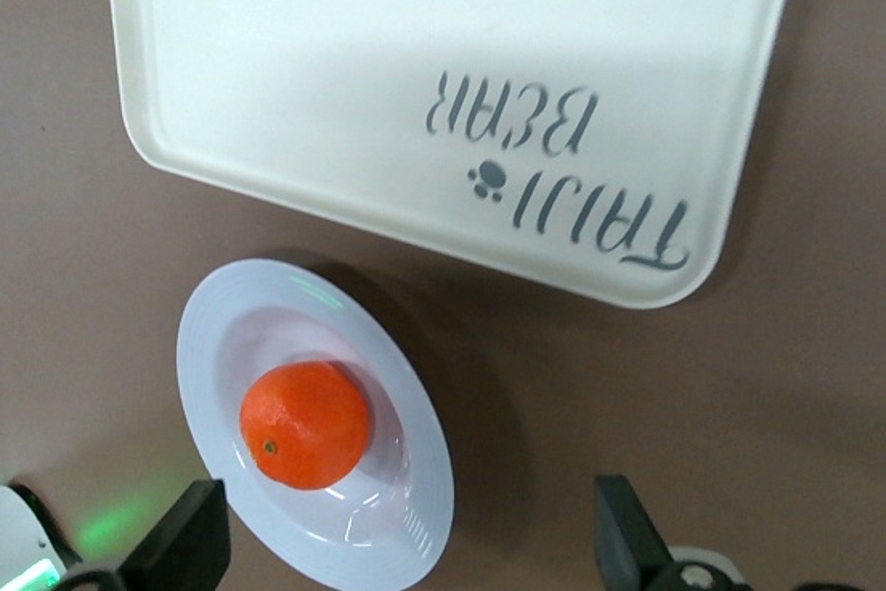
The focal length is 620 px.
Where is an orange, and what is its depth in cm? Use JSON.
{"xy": [305, 423], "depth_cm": 33.9}
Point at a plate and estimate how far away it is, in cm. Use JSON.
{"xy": [418, 514], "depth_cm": 34.5}
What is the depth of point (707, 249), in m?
0.247
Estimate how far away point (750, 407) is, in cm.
26.0
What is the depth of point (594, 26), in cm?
24.9
